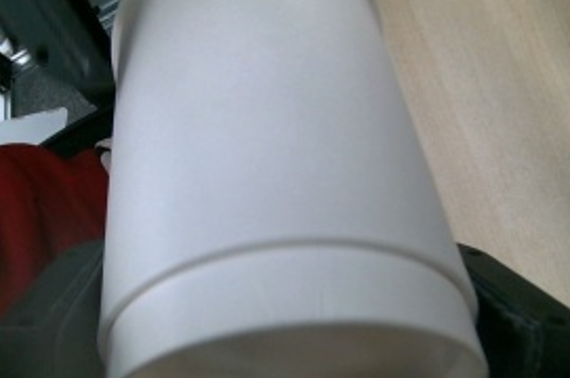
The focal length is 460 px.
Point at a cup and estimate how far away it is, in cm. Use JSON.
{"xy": [278, 198], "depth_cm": 6.2}
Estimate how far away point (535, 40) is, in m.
0.172
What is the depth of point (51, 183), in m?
0.331
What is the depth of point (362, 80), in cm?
7.8
